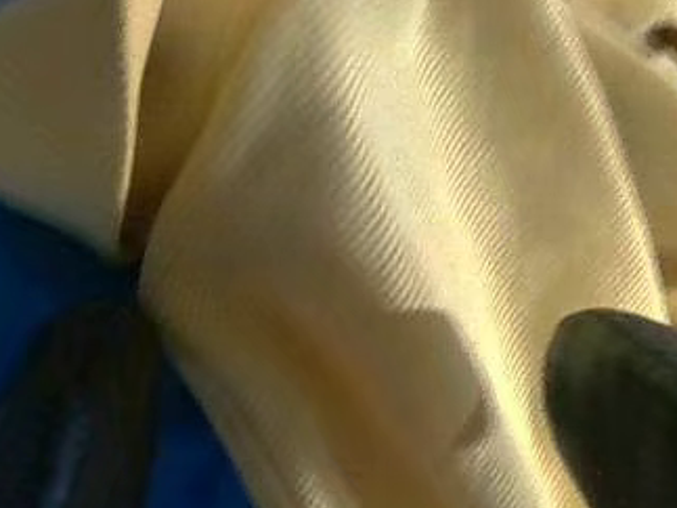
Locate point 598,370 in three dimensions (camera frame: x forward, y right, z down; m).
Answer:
(0.091, 0.027, 0.012)

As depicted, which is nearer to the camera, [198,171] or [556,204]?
[198,171]

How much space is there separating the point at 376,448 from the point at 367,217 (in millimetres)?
29

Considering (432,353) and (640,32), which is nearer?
(432,353)

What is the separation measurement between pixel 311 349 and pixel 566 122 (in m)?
0.056

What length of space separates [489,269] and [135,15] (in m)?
0.061

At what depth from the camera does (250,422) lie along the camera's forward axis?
99 mm

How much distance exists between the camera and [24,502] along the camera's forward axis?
6.3 cm

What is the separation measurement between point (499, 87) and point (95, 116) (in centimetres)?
6.0

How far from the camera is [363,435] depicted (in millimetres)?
101

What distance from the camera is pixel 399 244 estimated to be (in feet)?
0.303

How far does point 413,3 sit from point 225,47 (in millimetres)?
24

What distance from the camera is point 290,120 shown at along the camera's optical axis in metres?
0.089

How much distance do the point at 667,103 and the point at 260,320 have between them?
9.7cm

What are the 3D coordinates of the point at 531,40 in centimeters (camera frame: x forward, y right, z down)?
(12.2, 2.7, -3.0)

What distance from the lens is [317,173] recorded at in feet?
0.294

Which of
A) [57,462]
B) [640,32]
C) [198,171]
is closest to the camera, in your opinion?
[57,462]

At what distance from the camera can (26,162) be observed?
0.094 metres

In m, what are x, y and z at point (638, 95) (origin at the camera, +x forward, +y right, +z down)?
(0.156, 0.053, -0.028)

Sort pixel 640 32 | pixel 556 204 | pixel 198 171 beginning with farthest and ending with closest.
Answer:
pixel 640 32 > pixel 556 204 > pixel 198 171

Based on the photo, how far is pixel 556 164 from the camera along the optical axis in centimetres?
12.9

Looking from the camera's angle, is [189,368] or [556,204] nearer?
[189,368]

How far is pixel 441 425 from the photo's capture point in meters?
0.097
